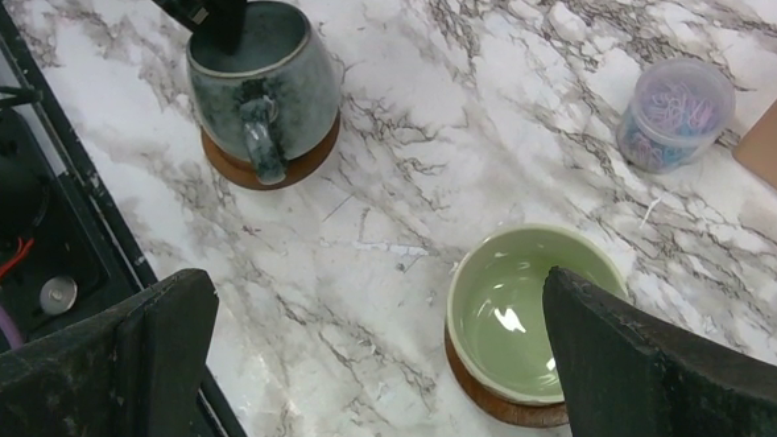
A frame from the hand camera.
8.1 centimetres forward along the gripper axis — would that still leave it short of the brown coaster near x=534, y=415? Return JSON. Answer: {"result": false}
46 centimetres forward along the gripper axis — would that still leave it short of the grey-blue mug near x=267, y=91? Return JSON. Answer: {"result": false}
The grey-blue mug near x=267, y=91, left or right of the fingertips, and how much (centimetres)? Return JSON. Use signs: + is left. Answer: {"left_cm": 7.1}
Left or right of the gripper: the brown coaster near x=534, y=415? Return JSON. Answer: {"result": "right"}
